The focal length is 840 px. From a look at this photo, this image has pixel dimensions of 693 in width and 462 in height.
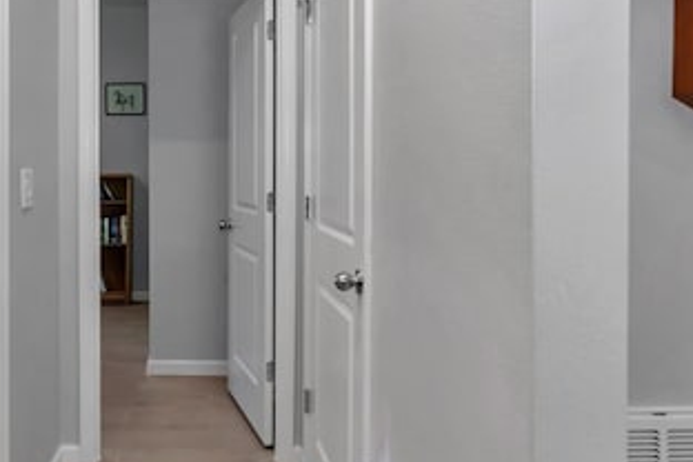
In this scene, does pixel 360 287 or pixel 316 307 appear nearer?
pixel 360 287

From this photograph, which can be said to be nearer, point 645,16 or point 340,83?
point 645,16

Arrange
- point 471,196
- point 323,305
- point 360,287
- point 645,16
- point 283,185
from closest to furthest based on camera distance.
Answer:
point 471,196
point 645,16
point 360,287
point 323,305
point 283,185

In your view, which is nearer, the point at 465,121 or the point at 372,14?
the point at 465,121

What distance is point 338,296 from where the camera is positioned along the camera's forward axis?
255cm

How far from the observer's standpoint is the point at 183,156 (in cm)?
469

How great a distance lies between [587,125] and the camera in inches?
44.0

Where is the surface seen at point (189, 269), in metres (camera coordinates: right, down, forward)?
(-0.89, 0.22, 4.72)

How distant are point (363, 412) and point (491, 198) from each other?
110cm

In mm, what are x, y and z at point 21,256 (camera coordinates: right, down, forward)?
(-1001, 82, 2487)

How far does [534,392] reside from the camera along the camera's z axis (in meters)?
1.14

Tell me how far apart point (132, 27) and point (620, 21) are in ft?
21.2

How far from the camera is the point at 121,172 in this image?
23.2 feet

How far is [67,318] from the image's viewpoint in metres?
3.20

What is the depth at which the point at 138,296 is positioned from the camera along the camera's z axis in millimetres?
7064

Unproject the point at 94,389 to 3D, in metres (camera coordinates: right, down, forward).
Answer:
(-1.01, 0.64, 3.30)

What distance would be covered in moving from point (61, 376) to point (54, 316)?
0.30m

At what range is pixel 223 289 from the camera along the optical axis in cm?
478

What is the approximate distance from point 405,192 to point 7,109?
1217mm

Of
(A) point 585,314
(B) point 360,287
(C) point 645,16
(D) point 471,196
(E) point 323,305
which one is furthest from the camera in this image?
(E) point 323,305

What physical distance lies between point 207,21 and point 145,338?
7.48ft

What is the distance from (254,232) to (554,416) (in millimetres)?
2679

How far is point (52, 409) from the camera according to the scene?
305 centimetres
